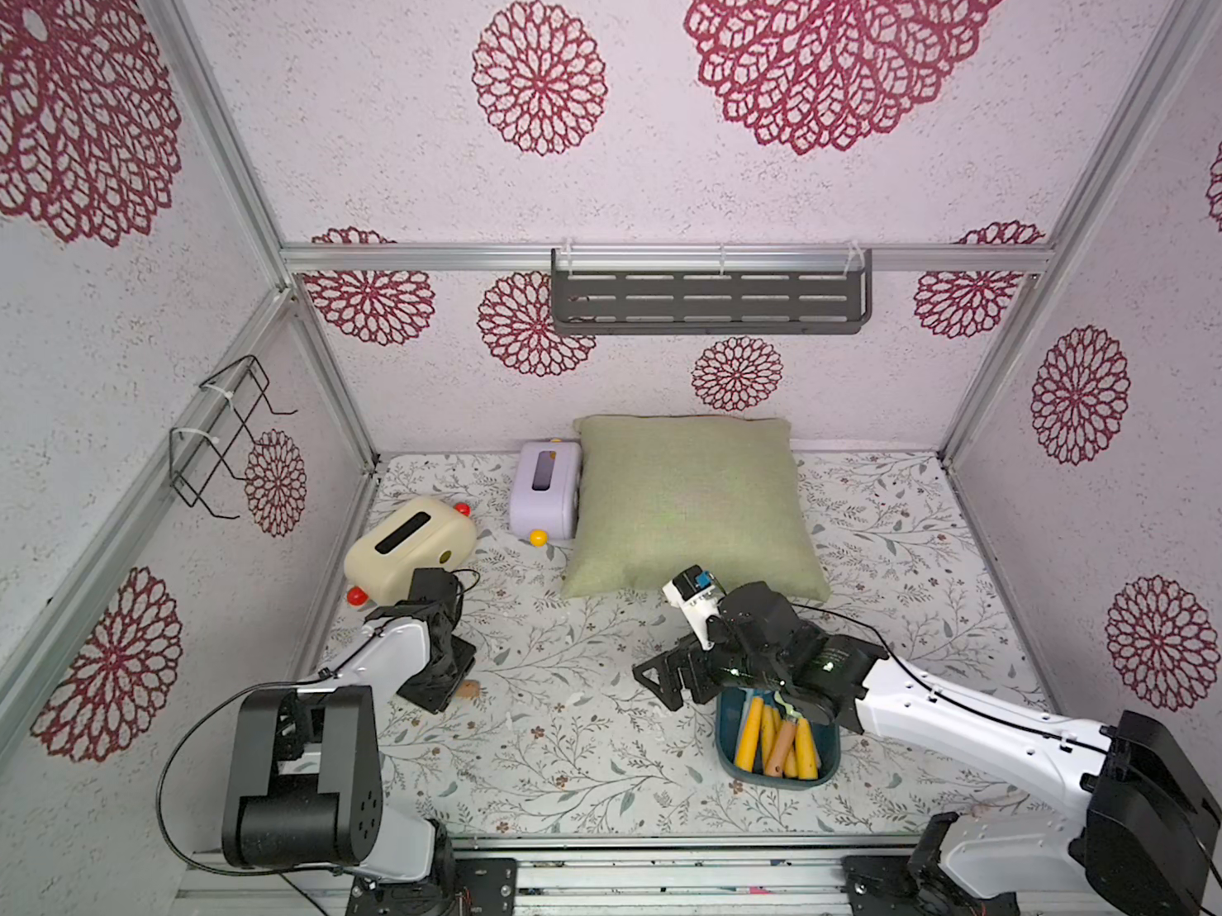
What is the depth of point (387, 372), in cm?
112.3
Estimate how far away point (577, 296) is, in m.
1.025
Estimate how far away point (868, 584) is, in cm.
105.2
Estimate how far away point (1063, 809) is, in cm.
46.2
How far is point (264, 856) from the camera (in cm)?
43.8
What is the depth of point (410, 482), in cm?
120.4
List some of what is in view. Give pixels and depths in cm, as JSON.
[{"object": "purple toy toaster box", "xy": [548, 480], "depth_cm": 106.7}]
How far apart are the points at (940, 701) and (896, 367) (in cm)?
79.9
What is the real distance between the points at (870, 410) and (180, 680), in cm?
120.8
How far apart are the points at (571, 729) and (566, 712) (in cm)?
2.8
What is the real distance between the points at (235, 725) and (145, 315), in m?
0.528
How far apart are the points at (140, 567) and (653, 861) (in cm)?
71.1
